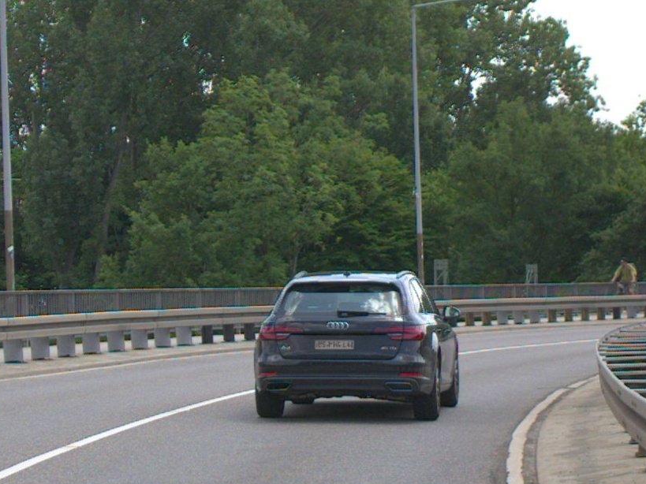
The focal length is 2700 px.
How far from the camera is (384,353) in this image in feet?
81.8

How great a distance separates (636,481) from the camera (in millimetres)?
17988

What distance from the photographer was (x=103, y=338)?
4268 cm

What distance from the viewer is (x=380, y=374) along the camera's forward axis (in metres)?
24.9

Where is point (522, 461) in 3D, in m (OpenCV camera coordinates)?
(1.53, 1.68, 20.90)

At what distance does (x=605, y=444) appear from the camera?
21.5 m

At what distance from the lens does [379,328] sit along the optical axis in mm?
24960

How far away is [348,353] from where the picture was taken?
24.9 m

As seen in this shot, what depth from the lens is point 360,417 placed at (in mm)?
26409

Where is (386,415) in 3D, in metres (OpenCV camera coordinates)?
(0.63, 1.72, 26.94)

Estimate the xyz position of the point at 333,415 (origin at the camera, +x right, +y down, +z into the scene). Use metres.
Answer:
(0.10, 1.71, 26.91)

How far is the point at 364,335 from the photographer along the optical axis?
2497 centimetres
